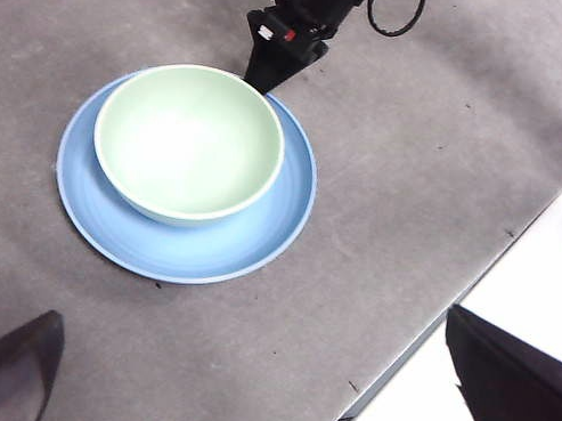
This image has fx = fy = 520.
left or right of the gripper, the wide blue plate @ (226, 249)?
Left
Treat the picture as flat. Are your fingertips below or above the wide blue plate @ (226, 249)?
Below
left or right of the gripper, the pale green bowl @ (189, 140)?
Left
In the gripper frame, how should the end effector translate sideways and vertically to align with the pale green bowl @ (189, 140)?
Left 5.9 cm; down 3.9 cm
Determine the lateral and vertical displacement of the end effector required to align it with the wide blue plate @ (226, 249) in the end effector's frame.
Left 2.5 cm; down 10.8 cm
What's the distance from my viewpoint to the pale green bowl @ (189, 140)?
44.7 cm
